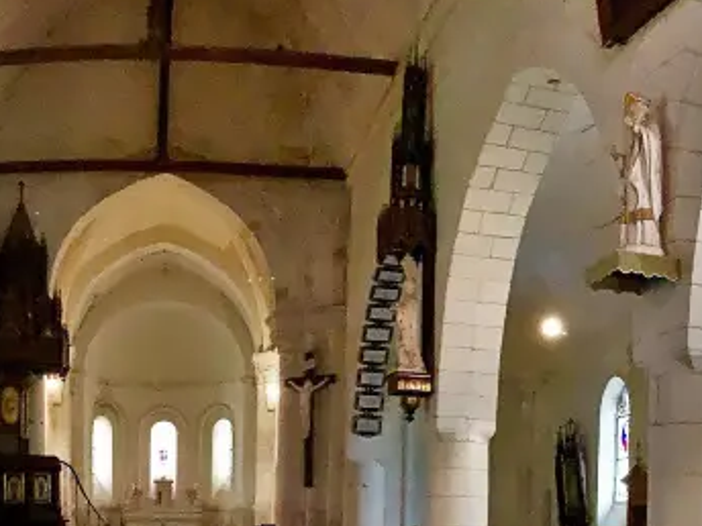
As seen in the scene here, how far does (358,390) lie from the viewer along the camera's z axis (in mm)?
15495

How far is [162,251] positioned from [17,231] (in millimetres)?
8021

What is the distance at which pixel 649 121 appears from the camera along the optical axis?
22.1 ft

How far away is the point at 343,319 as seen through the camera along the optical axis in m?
17.2

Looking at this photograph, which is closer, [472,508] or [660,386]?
[660,386]

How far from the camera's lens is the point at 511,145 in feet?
34.6

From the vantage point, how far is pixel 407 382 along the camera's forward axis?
453 inches

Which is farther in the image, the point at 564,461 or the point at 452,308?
the point at 564,461

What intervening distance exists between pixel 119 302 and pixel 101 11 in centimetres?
1114

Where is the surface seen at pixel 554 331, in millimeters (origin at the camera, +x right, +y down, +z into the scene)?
(2839, 988, 17394)

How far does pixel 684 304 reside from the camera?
21.4 ft

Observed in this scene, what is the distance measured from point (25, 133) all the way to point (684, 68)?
12122 mm

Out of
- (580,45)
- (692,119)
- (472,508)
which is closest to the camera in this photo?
(692,119)

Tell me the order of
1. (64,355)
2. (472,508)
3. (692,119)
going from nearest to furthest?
(692,119) < (472,508) < (64,355)

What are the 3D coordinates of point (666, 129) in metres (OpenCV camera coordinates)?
(1.70, -0.72, 6.84)

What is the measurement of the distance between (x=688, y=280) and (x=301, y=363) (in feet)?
35.7

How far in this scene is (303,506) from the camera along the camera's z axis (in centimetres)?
1677

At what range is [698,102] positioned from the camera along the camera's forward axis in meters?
6.64

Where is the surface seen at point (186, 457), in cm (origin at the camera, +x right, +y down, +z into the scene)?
(-386, 458, 2780)

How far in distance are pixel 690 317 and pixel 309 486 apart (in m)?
10.9

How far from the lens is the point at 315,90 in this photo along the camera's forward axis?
17.5m

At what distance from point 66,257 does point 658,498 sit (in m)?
13.9

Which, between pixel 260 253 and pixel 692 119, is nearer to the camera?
pixel 692 119
